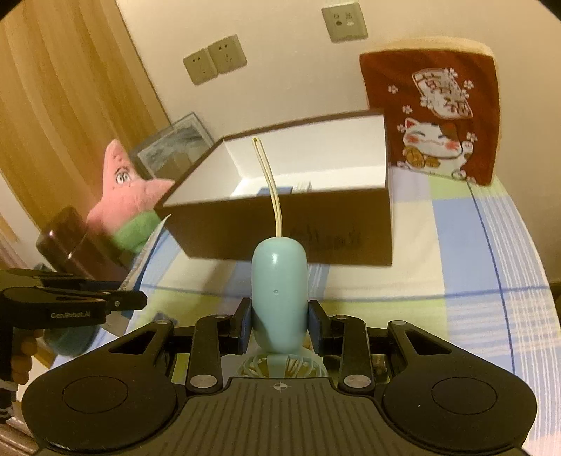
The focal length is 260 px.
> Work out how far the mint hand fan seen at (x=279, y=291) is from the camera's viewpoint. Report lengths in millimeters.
125
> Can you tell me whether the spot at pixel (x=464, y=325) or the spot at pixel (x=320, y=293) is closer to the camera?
spot at pixel (x=464, y=325)
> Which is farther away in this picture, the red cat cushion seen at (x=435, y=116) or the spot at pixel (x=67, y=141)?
spot at pixel (x=67, y=141)
